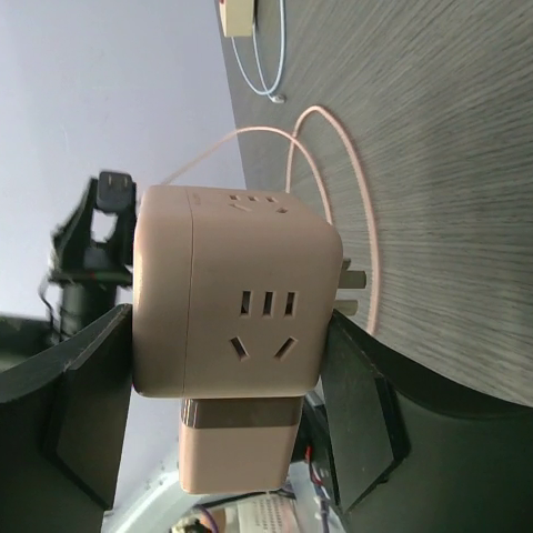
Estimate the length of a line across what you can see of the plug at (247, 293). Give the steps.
Real span ≈ 5.5 cm
Edges: (134, 290), (335, 297)
Span in pixels = √((335 - 134)² + (297 - 290)²) = 201 px
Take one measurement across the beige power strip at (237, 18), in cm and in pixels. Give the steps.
Real span ≈ 3.2 cm
Edges: (221, 18), (253, 18)
Span in pixels = 253 - 221 = 32 px
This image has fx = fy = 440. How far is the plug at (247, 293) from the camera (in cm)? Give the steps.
Distance from the camera = focal length × real span / span in pixels = 440 × 5.5 / 201 = 12.0 cm
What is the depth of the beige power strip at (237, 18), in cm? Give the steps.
Distance from the camera = focal length × real span / span in pixels = 440 × 3.2 / 32 = 44.0 cm
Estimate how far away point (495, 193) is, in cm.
14.2
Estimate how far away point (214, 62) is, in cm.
76.5
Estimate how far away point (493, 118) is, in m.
0.136
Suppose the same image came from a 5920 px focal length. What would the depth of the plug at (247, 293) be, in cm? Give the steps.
Distance from the camera = focal length × real span / span in pixels = 5920 × 5.5 / 201 = 162.0 cm
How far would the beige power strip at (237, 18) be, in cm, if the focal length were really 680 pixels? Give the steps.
Distance from the camera = focal length × real span / span in pixels = 680 × 3.2 / 32 = 68.0 cm
